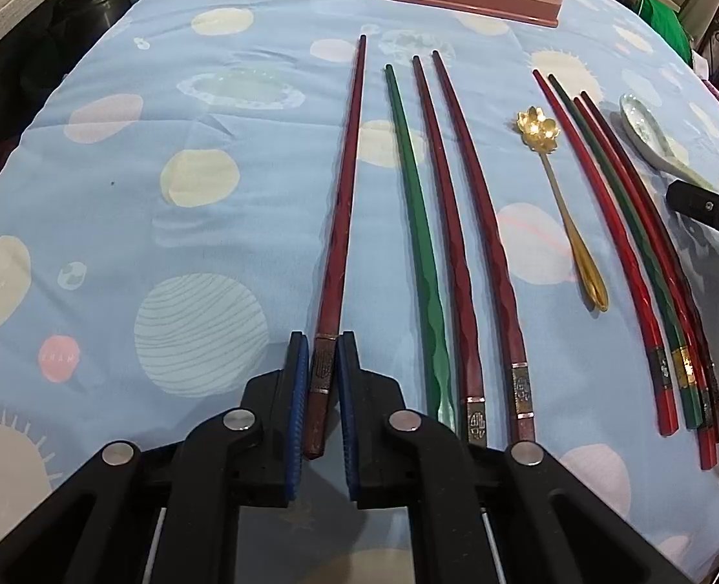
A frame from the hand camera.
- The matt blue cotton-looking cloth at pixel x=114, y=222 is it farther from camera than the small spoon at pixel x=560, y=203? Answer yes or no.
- no
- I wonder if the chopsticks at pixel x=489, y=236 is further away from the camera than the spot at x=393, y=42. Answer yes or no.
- no
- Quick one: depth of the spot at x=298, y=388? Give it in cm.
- From where the picture was taken, the spot at x=298, y=388 is about 9.5 centimetres away.
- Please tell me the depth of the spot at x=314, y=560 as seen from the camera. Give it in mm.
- The depth of the spot at x=314, y=560 is 101 millimetres.
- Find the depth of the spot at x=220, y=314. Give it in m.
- Measured from the camera, the spot at x=220, y=314 is 0.132 metres away.
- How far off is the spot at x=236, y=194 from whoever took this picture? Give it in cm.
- From the viewpoint of this photo, the spot at x=236, y=194 is 15.4 centimetres away.
